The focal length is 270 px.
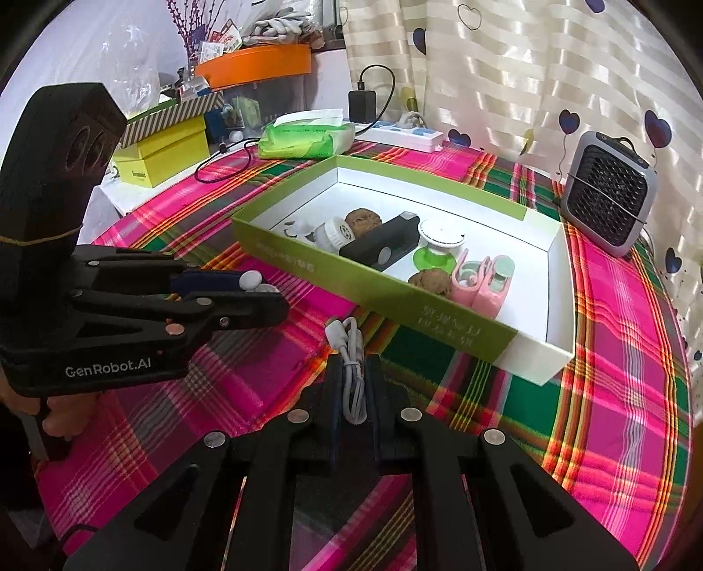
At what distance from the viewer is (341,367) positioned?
107 mm

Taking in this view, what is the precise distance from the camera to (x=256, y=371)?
14.1cm

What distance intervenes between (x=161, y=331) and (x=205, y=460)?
44 millimetres

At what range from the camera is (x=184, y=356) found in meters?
0.080

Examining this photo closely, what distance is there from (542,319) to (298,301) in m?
0.171

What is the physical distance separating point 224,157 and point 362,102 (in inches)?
10.57

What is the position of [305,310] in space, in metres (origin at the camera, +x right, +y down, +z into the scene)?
(-0.028, 0.010, 0.170)

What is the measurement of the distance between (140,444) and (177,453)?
0.030m

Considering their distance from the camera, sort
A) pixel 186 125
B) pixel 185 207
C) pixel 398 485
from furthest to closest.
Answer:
pixel 186 125, pixel 185 207, pixel 398 485

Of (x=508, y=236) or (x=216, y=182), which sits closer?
(x=508, y=236)

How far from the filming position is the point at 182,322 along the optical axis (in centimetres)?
9.1

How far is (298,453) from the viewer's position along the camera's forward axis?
6.6cm

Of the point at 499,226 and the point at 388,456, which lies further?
the point at 499,226

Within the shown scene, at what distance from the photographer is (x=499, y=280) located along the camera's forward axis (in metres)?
0.156

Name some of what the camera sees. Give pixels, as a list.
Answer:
- white cable [351, 369]

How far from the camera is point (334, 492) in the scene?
3.88 inches

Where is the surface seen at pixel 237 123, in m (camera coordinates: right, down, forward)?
(-0.255, -0.390, 0.485)

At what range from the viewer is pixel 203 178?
34.7 centimetres
